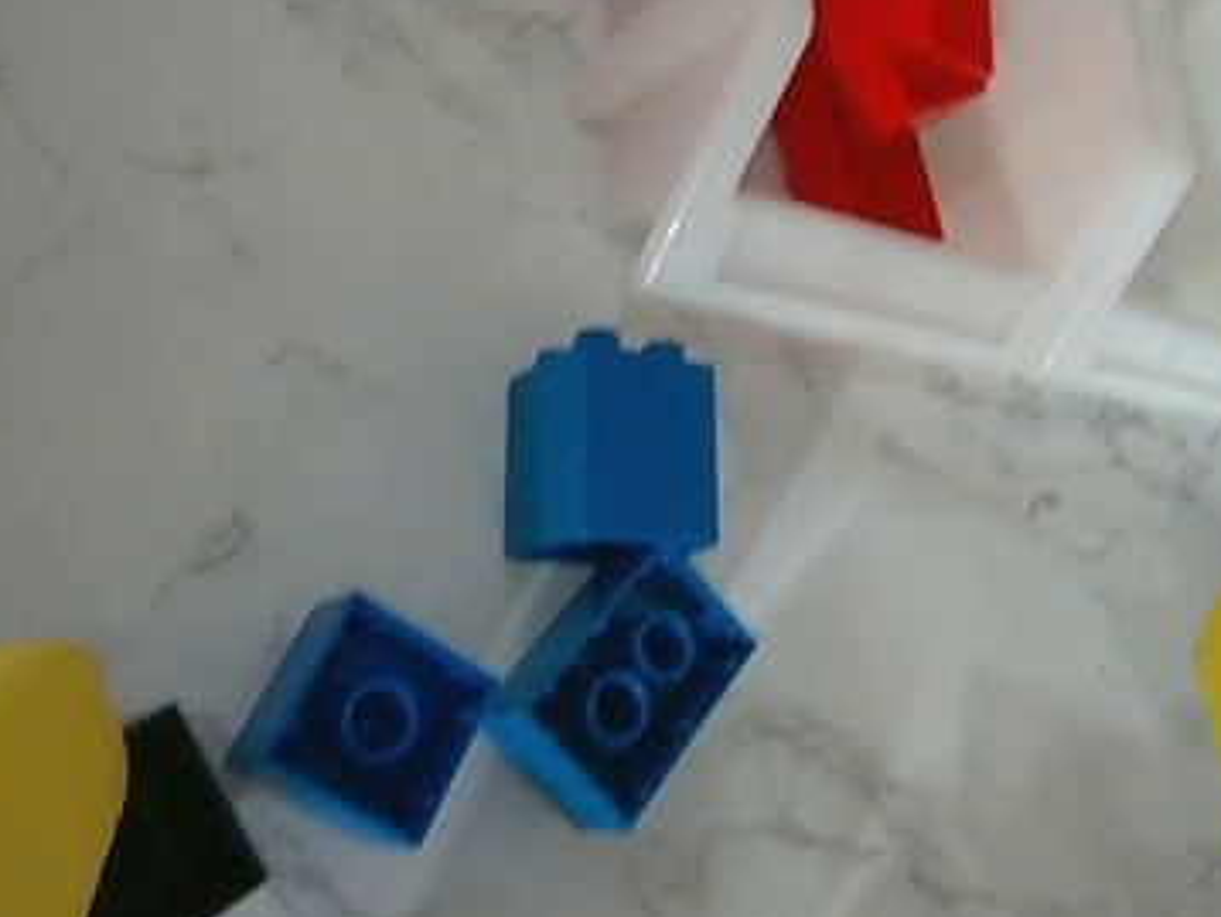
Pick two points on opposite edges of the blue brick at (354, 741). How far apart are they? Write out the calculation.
Actual size ≈ 3.3 cm
Edge pixels: (317, 811), (416, 629)
Size in the image = sqrt((416 - 317)^2 + (811 - 629)^2) = 207 px
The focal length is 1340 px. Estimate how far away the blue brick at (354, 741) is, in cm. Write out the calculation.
Depth = focal length * actual size / size in the image = 1340 * 3.3 / 207 = 21.4 cm
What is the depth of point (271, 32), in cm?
27.2
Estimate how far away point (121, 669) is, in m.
0.220
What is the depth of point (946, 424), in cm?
36.2
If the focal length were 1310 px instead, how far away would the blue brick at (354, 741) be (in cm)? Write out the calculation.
Depth = focal length * actual size / size in the image = 1310 * 3.3 / 207 = 20.9 cm
